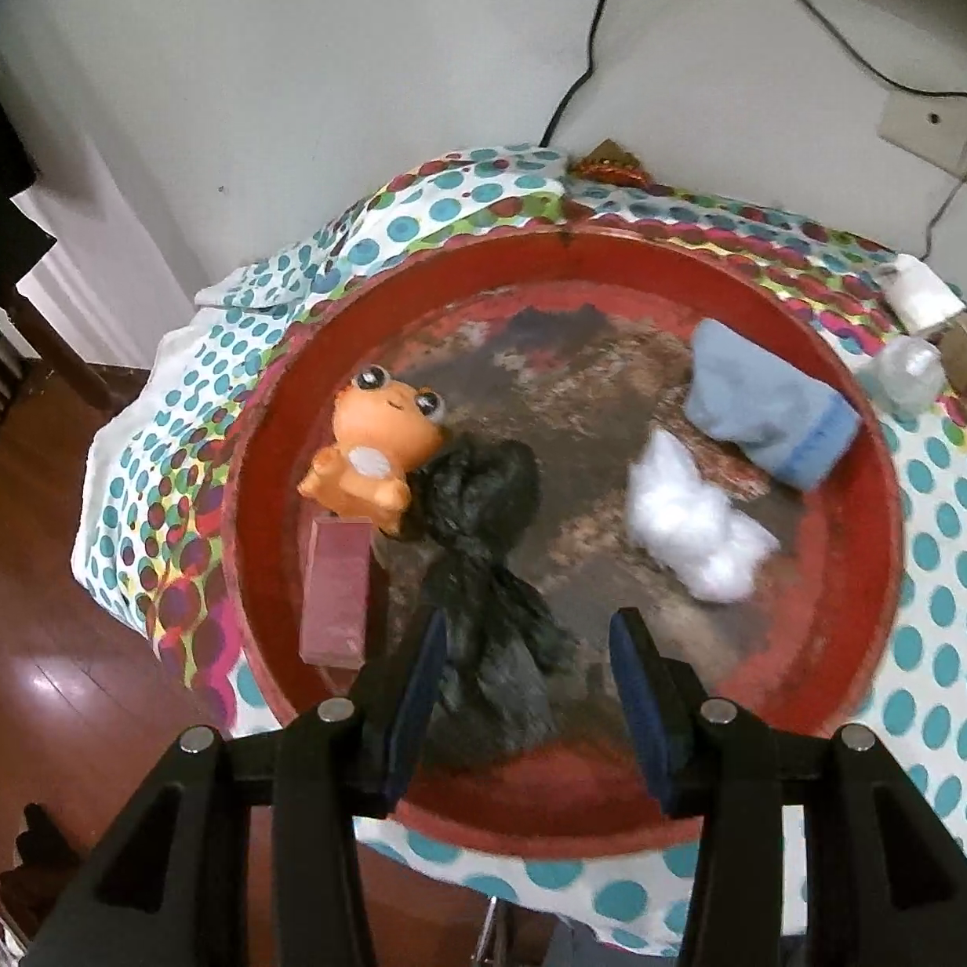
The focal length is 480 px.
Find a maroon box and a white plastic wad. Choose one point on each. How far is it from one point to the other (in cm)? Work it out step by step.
Maroon box: pixel (335, 591), depth ≈ 18.0 cm
White plastic wad: pixel (692, 528), depth ≈ 18.0 cm
Difference across the image ≈ 14.4 cm
Depth difference = 18.0 - 18.0 = 0.0 cm
Distance = √(difference across the image² + depth difference²) = √(14.4² + 0.0²) = 14.4 cm
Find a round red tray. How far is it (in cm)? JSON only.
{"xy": [880, 497], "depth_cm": 18.4}
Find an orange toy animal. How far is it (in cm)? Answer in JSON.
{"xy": [374, 450], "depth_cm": 20.0}
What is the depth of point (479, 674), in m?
0.175
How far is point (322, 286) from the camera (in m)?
0.307
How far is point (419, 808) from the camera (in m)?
0.134
